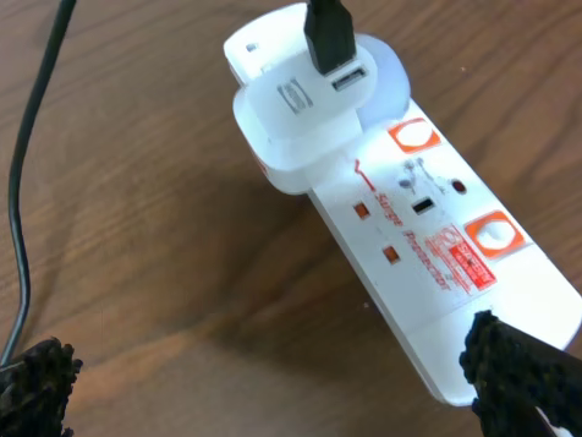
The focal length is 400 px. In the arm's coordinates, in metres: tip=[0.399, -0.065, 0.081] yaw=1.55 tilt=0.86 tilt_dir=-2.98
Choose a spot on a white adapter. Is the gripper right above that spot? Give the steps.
White adapter: pixel (350, 147)
Going straight down, the gripper lands at: (294, 377)
Offset right in the picture ≈ 0.031 m
Offset up in the picture ≈ 0.084 m
Picture right, in the arm's axes = (cos(yaw), sin(yaw)) = (cos(1.55), sin(1.55)) = (0.021, 1.000)
Picture up, in the arm's axes = (-sin(yaw), cos(yaw)) = (-1.000, 0.021)
Move = offset right * picture right + offset up * picture up = 0.031 * (0.021, 1.000) + 0.084 * (-1.000, 0.021) = (-0.083, 0.033) m
New position = tip + move = (0.399, -0.065) + (-0.083, 0.033) = (0.316, -0.032) m
Distance to move = sqrt((-0.083)^2 + 0.033^2) = 0.089 m
Lined up (within 0.02 m)? 0.089 >= 0.02, so no
